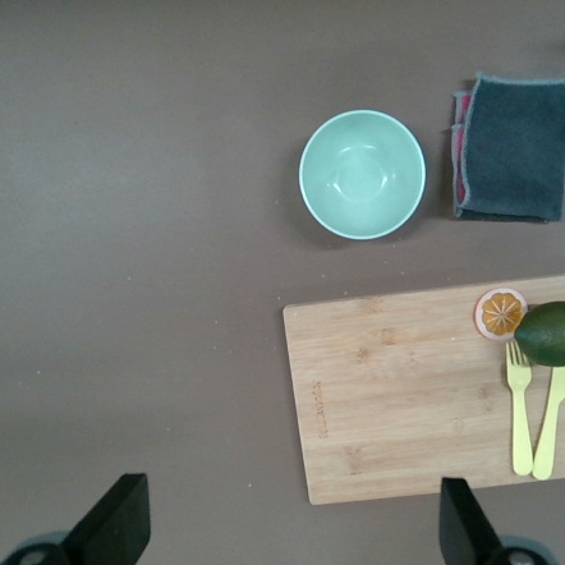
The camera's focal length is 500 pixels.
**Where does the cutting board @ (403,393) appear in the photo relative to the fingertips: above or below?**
above

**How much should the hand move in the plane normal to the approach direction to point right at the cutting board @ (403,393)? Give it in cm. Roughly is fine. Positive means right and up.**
+9, -8

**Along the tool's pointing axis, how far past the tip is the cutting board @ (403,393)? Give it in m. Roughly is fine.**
0.38

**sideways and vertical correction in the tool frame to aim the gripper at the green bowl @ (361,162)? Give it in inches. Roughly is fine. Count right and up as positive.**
+2, +7

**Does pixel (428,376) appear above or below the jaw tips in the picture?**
above

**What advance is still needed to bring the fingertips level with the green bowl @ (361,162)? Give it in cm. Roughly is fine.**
36

